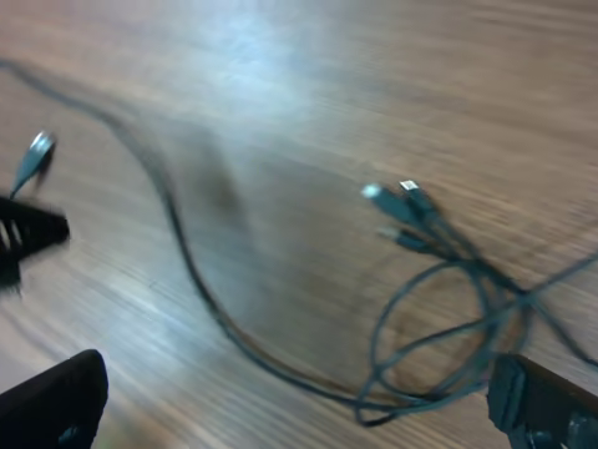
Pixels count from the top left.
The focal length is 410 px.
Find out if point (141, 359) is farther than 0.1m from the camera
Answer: Yep.
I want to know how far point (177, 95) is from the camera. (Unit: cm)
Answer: About 29.1cm.
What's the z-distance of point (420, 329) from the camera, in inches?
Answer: About 9.4in.
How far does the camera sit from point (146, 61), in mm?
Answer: About 299mm.
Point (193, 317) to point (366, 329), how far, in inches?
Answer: About 5.2in.
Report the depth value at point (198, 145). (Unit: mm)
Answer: About 287mm.
